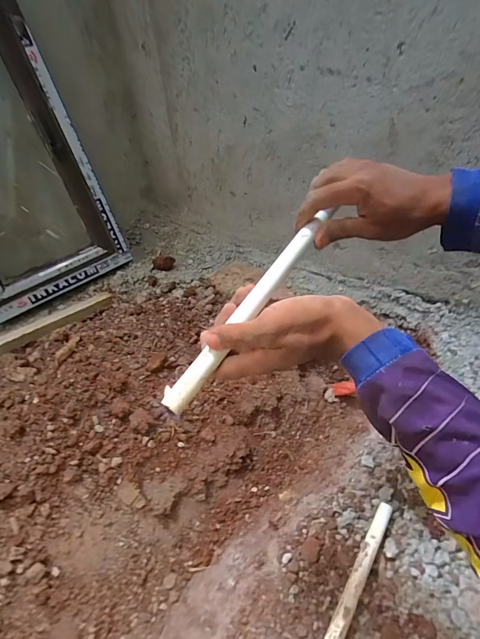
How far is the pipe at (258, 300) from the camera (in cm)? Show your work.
Edge pixels: (327, 209), (166, 409)
Physical size ≈ 25.8 cm
Size in pixels = sqrt((327 - 166)^2 + (409 - 209)^2) = 257 px
Focal length ≈ 350 px
Depth = focal length * physical size / size in pixels = 350 * 25.8 / 257 = 35.1 cm
